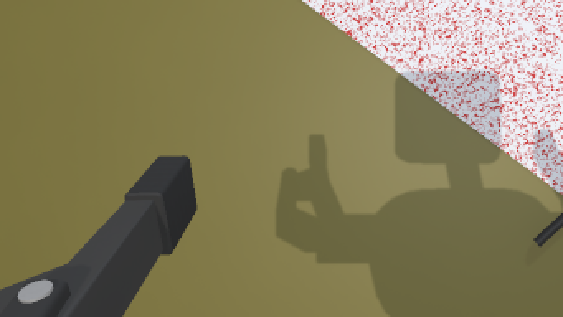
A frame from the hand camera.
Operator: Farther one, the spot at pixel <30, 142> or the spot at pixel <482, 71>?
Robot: The spot at pixel <30, 142> is more distant.
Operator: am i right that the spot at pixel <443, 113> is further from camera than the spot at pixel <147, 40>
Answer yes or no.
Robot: No
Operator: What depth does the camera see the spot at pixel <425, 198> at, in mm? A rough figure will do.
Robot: That's 300 millimeters.
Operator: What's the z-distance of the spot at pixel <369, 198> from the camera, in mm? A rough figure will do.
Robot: I'd estimate 310 millimeters.
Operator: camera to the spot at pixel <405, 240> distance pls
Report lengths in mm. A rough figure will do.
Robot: The spot at pixel <405, 240> sits about 305 millimeters away.
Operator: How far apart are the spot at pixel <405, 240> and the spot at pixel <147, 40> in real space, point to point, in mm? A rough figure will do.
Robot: About 211 millimeters, straight-line.
